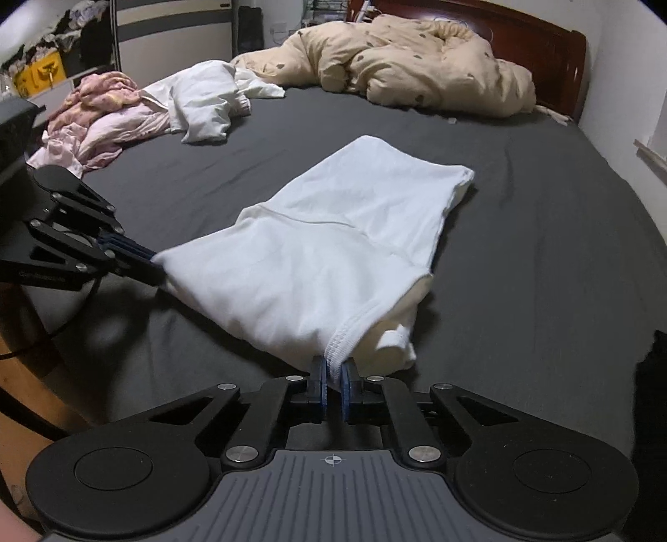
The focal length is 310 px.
### Which is further off, the spot at (x=386, y=36) or the spot at (x=110, y=93)?
the spot at (x=386, y=36)

### Compute the depth of the spot at (x=495, y=374) in camera coordinates. Measure in centimeters.
19.8 centimeters

### camera-to-spot at (x=530, y=89) minus camera-to-spot at (x=454, y=402) in centimeters?
76.6 centimeters

### From this vantage point, how far off is the spot at (x=205, y=222) in centimeters?
29.9 centimeters

### How far off is the spot at (x=117, y=264) from whoever took this picture in centimeters?
18.1 centimeters

### How far are the spot at (x=110, y=93) and the spot at (x=205, y=222) from each other in centimeters?
49.1 centimeters

### How far apart are the spot at (x=117, y=264) and the spot at (x=530, y=89) in real space, point to point in centimeters?
135.4 centimeters

